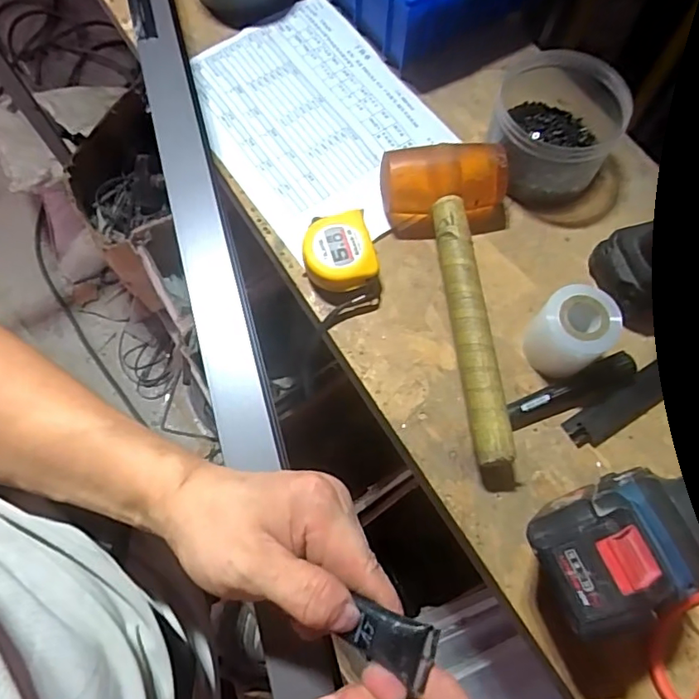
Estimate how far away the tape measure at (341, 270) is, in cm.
48.0
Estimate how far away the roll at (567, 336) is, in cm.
43.3
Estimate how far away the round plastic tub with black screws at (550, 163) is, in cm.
49.9
